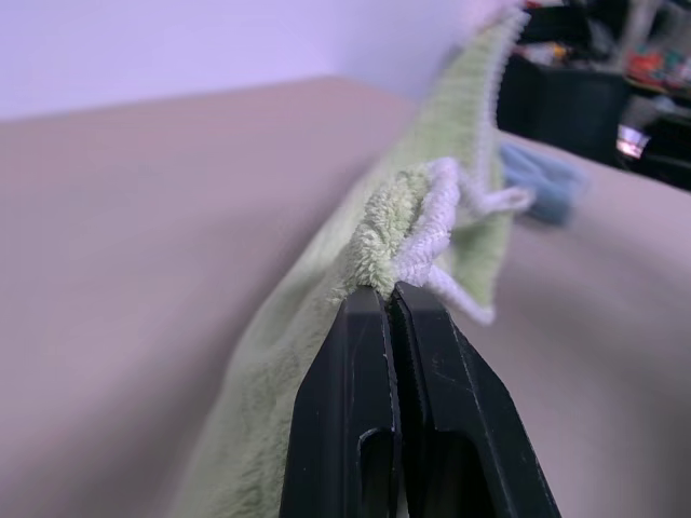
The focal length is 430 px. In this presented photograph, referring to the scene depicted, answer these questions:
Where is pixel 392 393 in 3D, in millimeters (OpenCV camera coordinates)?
(7, 20, 62)

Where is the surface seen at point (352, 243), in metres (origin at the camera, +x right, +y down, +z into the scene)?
(0.001, -0.004, 0.100)

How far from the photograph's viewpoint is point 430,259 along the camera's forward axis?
10.3cm

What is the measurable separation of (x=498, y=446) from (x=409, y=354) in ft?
0.061

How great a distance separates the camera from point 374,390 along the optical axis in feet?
0.202

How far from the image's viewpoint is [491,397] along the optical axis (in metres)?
0.063

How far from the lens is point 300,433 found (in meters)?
0.058

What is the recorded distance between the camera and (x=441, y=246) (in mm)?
107

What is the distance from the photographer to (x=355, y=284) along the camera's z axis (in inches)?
3.59

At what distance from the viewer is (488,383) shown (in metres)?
0.065

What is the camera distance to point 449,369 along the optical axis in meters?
0.065

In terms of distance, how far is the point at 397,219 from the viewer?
109mm

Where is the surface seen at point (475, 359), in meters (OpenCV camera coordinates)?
(0.021, 0.016, 0.069)
